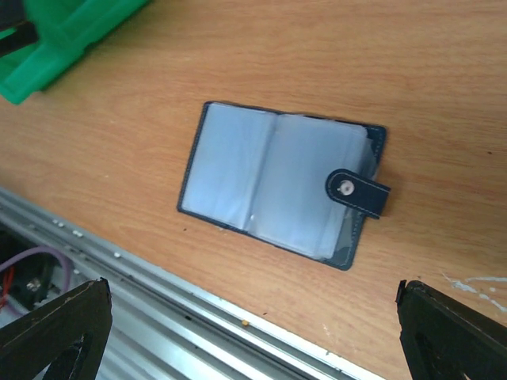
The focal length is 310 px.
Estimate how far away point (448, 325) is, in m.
0.069
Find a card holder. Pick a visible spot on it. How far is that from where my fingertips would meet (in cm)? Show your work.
Where the fingertips would meet: pixel (253, 298), depth ≈ 9.5 cm
Card holder: pixel (277, 177), depth ≈ 23.7 cm
Ahead = object depth − fingertip depth = 23.7 − 9.5 = 14.2 cm
Right of the fingertips ≈ 1.9 cm
Down from the fingertips ≈ -4.2 cm
Distance = √(ahead² + right² + down²) = √(14.2² + 1.9² + (-4.2)²) = 14.9 cm
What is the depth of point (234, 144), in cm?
25.8
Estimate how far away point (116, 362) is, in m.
0.305
